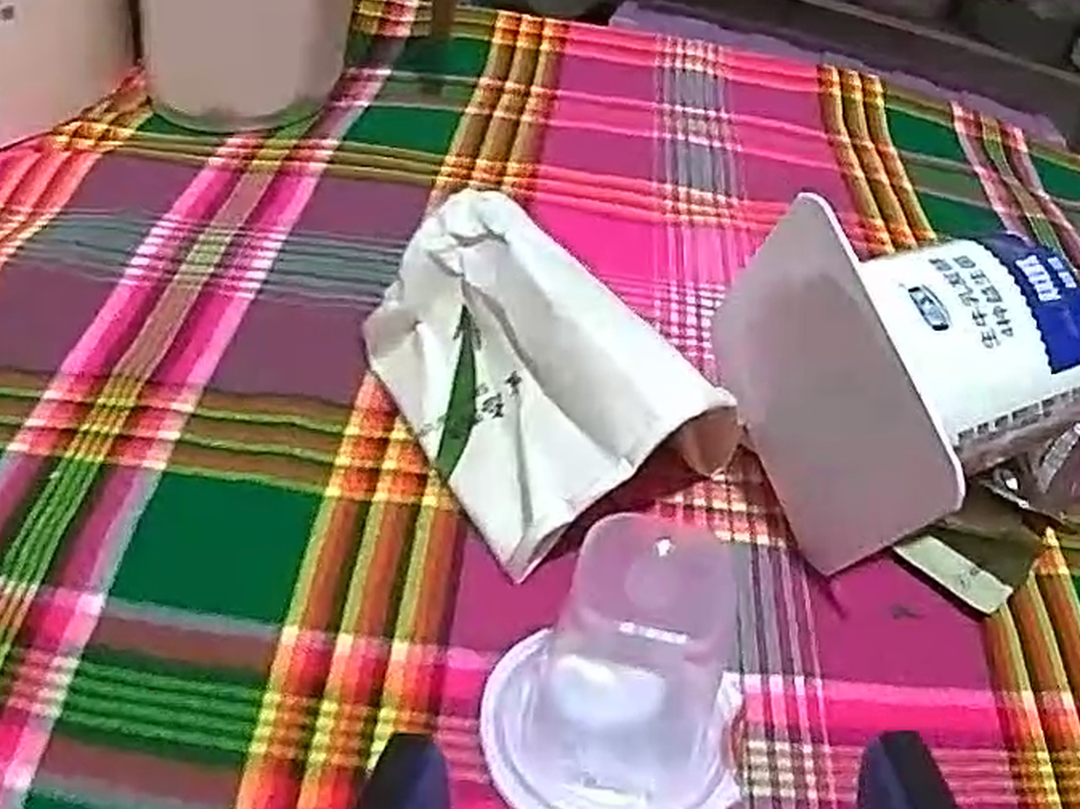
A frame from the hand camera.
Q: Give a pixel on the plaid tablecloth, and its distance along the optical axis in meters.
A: (23, 552), 0.166m
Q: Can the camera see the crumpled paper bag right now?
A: Yep
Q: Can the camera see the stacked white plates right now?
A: Nope
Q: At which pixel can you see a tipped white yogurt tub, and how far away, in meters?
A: (905, 376), 0.161m
